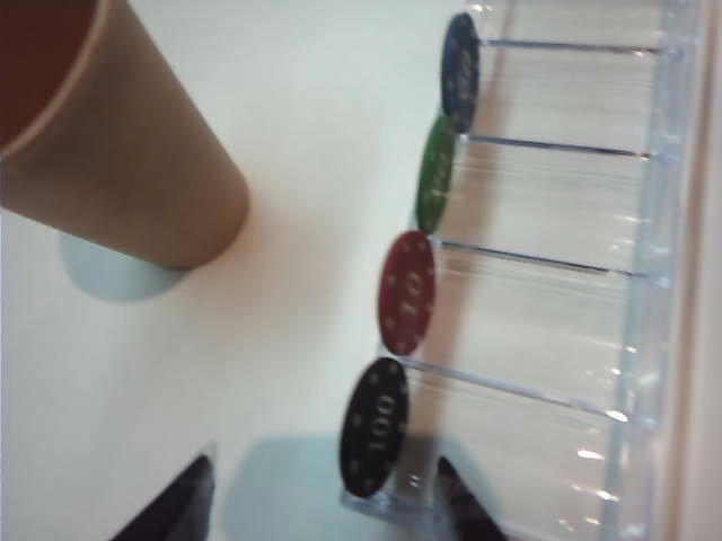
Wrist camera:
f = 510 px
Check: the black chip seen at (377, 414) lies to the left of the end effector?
No
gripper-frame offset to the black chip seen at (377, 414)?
Right: 1.1 cm, then down: 2.4 cm, then forward: 4.0 cm
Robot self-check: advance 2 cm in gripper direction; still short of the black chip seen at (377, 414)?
Yes
